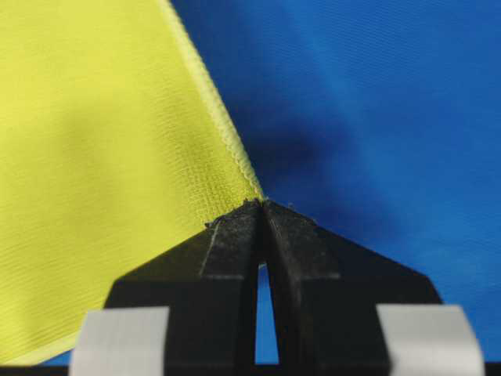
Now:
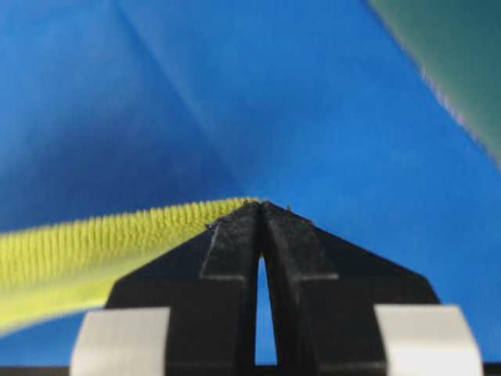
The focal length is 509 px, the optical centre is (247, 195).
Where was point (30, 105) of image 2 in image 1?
out of view
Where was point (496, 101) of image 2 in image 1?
out of view
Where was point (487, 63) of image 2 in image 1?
out of view
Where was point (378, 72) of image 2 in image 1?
out of view
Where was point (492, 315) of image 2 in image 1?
out of view
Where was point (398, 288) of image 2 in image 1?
on the gripper
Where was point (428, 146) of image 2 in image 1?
out of view
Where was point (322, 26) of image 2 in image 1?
out of view
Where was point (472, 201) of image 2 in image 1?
out of view
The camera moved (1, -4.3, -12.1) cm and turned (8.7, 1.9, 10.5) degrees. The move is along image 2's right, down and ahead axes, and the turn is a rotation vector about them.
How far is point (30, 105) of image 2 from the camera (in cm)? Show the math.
In image 1: out of view, so can't triangulate
Depth ≈ 39.1 cm
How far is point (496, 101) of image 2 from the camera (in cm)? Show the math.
In image 1: out of view, so can't triangulate
Depth ≈ 38.3 cm
